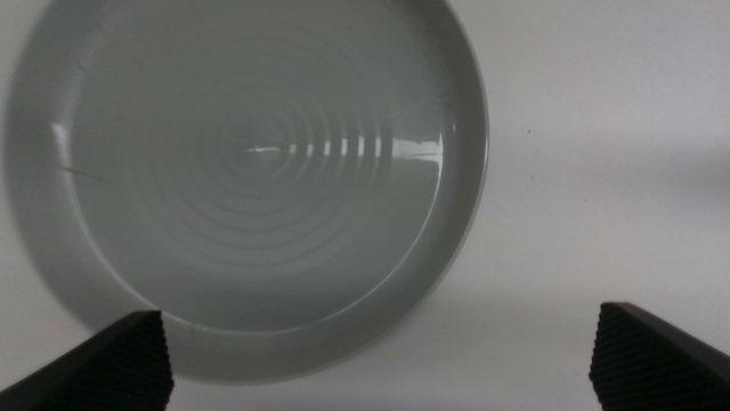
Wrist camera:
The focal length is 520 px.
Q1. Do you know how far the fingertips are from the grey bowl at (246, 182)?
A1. 4.5 inches.

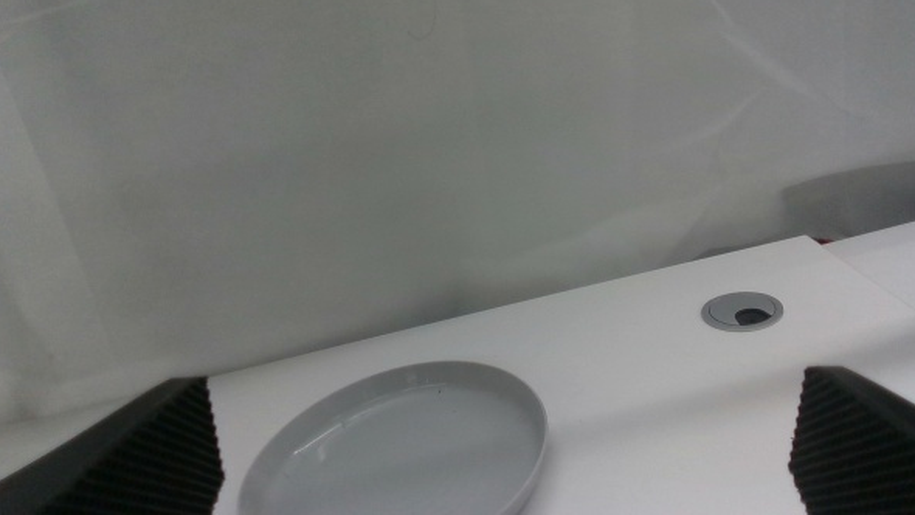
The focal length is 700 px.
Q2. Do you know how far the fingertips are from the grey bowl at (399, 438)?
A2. 14.3 inches.

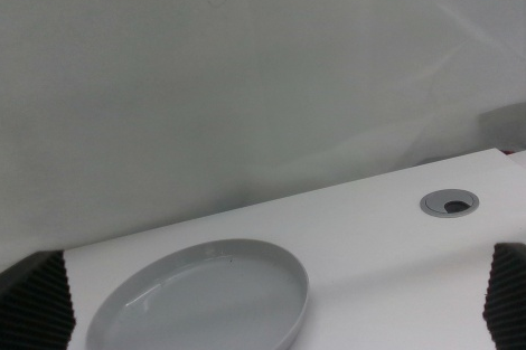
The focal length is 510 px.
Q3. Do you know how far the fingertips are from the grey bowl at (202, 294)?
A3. 14.3 inches.

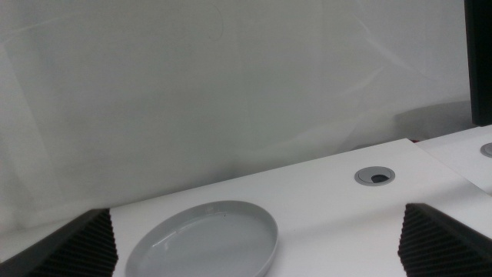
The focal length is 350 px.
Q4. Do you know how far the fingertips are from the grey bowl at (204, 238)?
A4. 14.3 inches.

